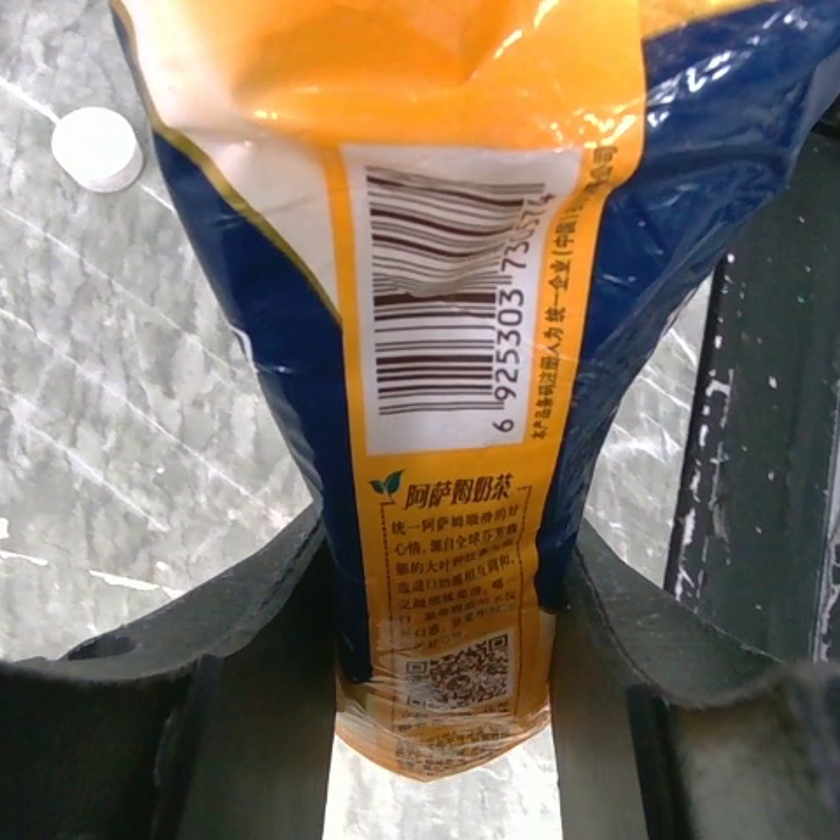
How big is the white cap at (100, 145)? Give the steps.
True size ≈ 3.1 cm
Opposite edges: (71, 176), (125, 121)
Size in pixels = √((125 - 71)² + (176 - 121)²) = 77 px
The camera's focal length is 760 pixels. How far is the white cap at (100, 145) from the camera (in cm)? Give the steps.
Depth = focal length × true size / size in pixels = 760 × 3.1 / 77 = 30.6 cm
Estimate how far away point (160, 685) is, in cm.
5.7
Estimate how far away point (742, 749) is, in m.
0.04
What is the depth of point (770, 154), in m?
0.07
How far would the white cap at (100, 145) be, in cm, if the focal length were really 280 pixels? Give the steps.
Depth = focal length × true size / size in pixels = 280 × 3.1 / 77 = 11.3 cm
